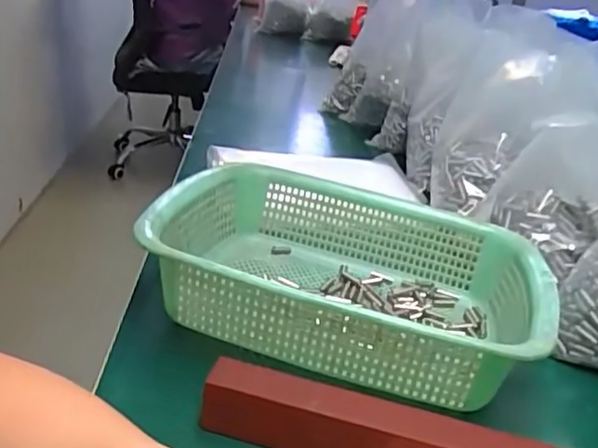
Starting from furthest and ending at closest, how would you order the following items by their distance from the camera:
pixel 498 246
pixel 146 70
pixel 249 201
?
1. pixel 146 70
2. pixel 249 201
3. pixel 498 246

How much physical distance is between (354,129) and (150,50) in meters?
1.574

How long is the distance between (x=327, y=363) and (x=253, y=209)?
8.68 inches

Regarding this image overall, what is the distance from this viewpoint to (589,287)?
0.485 metres

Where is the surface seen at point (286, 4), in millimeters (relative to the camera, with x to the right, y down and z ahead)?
(-34, -627, 1747)

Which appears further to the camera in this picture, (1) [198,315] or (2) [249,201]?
(2) [249,201]

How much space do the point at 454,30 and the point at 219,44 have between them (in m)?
1.737

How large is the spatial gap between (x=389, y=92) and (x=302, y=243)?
44.9cm

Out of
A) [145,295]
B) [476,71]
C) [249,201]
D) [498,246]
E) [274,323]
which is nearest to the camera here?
[274,323]

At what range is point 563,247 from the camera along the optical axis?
545mm

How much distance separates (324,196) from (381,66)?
0.519 metres

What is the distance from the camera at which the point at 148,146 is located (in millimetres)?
2755

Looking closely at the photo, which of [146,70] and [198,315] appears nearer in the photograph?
[198,315]

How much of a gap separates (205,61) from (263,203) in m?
2.005

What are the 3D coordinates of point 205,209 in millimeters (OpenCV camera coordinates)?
(-79, -12, 528)

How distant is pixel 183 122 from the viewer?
2726 millimetres

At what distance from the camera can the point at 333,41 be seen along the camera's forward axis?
1.702 m

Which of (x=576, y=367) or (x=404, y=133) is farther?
(x=404, y=133)

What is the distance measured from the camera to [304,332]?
40.7 centimetres

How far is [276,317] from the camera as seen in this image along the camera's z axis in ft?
1.336

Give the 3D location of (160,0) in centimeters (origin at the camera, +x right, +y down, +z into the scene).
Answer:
(-58.7, -94.9, 262.5)

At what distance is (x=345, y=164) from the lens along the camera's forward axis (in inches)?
31.64

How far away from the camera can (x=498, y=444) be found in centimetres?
35.1
